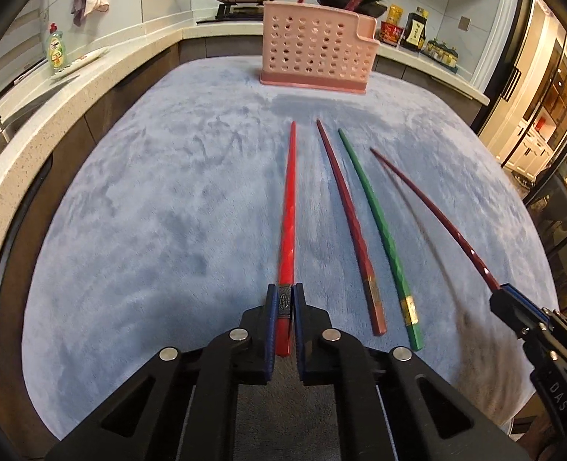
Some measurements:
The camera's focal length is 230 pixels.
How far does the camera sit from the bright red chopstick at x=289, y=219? approximately 171 millimeters
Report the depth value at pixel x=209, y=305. approximately 132 millimeters
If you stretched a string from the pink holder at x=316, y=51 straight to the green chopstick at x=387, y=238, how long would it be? approximately 294 millimeters
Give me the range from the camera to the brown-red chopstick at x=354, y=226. approximately 169 millimeters
